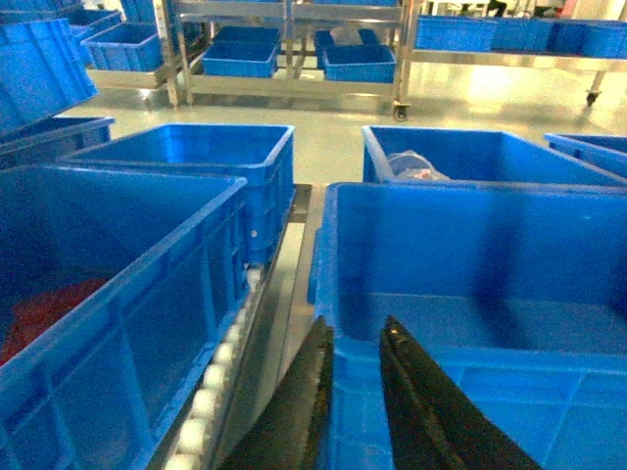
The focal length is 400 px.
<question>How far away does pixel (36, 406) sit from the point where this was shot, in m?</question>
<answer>0.207 m</answer>
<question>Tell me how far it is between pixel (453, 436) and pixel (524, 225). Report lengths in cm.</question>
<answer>51.3 cm</answer>
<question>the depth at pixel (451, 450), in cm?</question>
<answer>6.2 cm</answer>
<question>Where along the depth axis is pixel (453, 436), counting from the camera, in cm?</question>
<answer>6.4 cm</answer>
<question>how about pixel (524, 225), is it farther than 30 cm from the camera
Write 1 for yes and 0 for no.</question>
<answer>1</answer>
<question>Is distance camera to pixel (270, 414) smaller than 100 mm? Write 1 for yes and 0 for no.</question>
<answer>1</answer>
